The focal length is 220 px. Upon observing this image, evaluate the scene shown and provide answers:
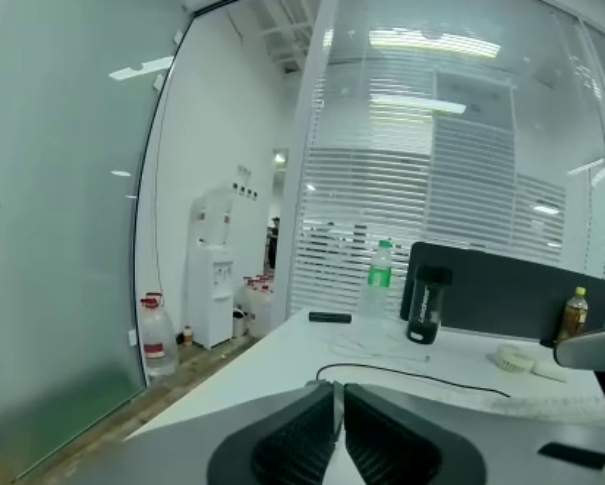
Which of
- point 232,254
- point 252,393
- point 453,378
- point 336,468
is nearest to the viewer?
point 336,468

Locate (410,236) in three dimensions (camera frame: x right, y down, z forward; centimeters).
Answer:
(33.2, -2.5, 63.5)

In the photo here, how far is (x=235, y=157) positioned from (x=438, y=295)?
2263 mm

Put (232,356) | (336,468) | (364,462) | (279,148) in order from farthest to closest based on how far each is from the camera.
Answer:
(279,148) → (232,356) → (336,468) → (364,462)

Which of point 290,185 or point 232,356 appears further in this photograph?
point 232,356

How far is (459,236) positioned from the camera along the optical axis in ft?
1.924

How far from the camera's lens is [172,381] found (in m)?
1.188

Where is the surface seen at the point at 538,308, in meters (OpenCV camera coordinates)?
(0.710, 0.174, 0.427)

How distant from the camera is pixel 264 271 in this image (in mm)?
2954

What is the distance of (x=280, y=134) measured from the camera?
293.6cm

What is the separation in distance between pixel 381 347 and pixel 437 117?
0.752 meters

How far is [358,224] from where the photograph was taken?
27.15 inches

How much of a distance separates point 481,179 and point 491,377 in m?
0.596

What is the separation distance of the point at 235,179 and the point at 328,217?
5.988 ft

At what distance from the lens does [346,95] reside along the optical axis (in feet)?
2.423

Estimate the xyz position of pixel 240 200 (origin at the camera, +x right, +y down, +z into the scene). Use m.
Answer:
(-0.656, -0.458, 2.387)

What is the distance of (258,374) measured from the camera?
308mm

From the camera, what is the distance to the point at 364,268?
67.2 centimetres

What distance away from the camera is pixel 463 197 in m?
0.591

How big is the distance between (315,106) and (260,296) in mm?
1797

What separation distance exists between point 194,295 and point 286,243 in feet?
4.538

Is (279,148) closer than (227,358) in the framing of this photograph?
No

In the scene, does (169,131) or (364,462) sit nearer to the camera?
(364,462)
